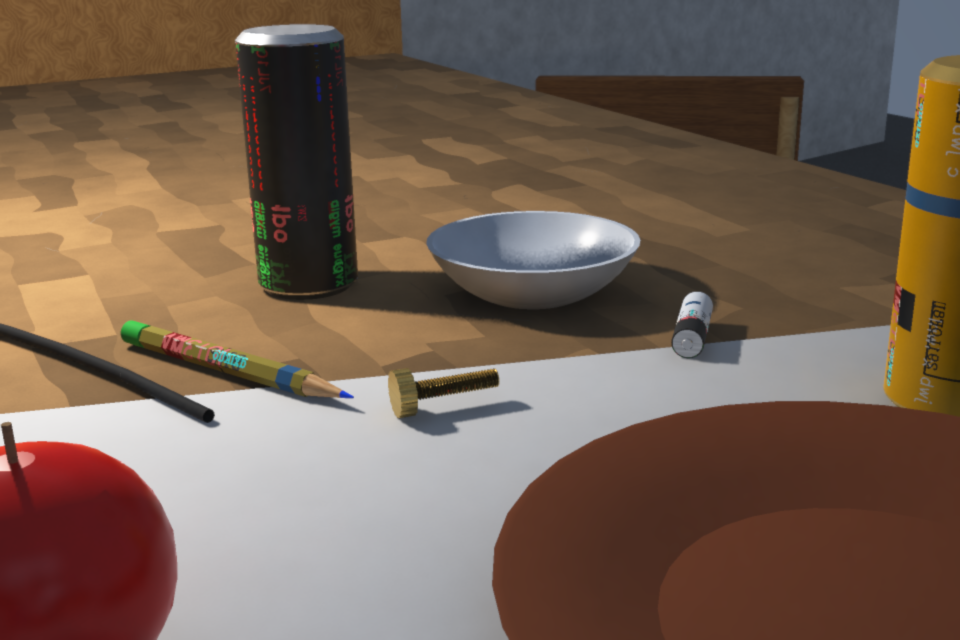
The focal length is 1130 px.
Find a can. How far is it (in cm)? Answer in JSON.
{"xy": [298, 159], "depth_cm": 55.5}
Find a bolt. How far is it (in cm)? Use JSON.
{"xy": [412, 390], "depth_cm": 43.9}
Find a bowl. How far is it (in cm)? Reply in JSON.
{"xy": [533, 252], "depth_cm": 62.1}
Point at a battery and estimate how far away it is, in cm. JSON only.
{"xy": [692, 325], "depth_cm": 49.8}
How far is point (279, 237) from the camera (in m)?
0.571
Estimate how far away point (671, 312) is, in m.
0.557
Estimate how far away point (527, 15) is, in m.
3.847
